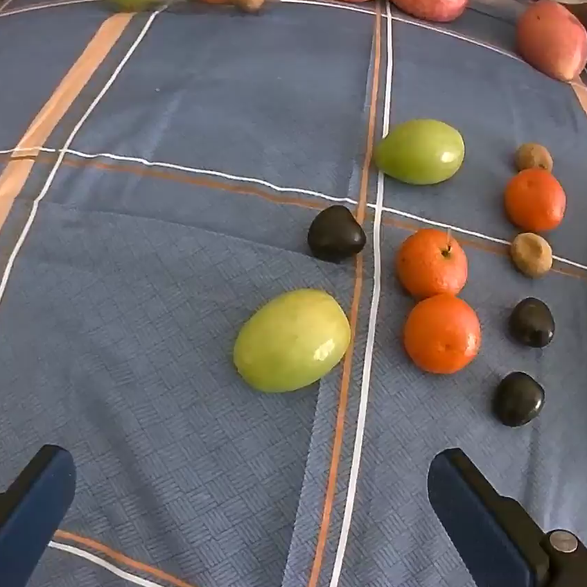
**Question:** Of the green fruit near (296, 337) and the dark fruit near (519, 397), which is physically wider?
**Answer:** the green fruit

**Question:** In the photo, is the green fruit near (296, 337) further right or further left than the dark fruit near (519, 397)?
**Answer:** left

